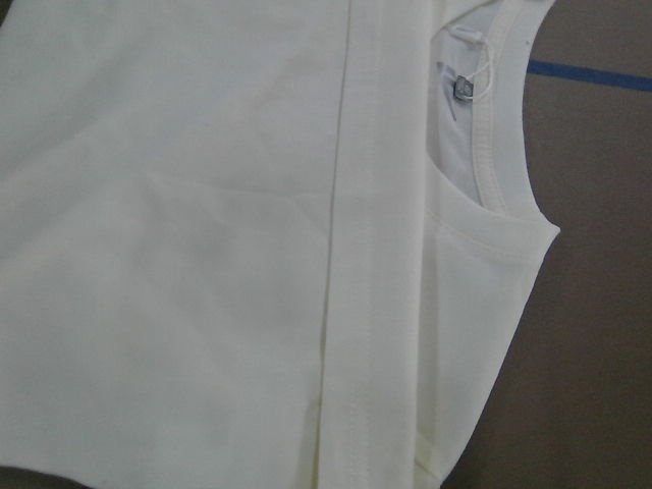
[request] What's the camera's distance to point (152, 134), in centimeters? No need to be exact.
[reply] 25
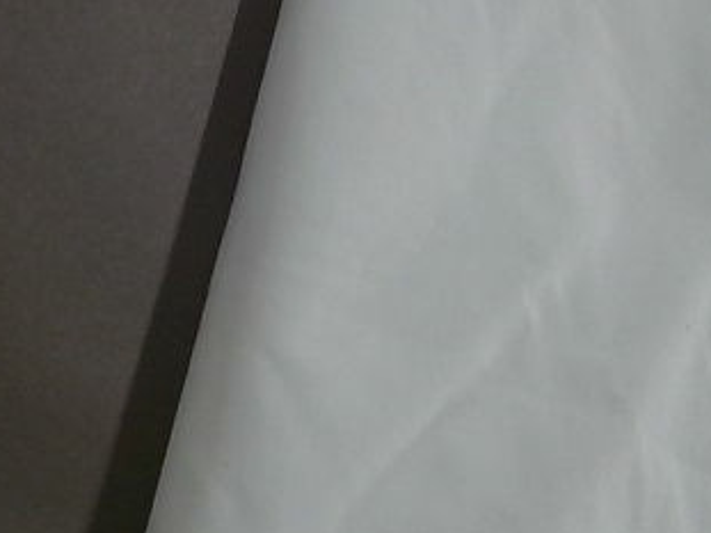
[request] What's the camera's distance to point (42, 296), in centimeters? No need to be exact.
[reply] 19
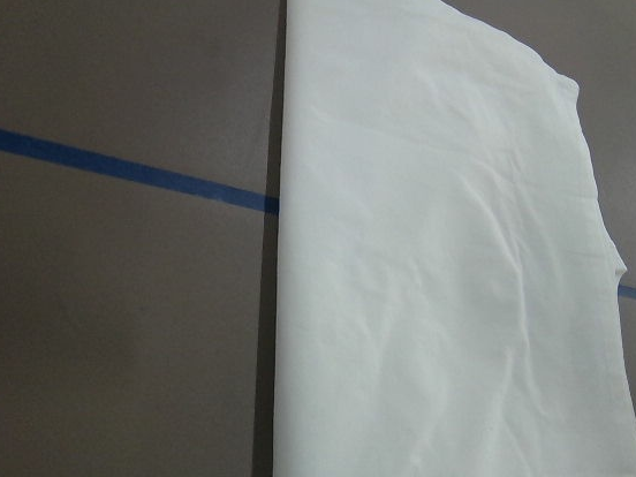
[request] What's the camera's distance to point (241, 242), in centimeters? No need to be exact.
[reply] 28
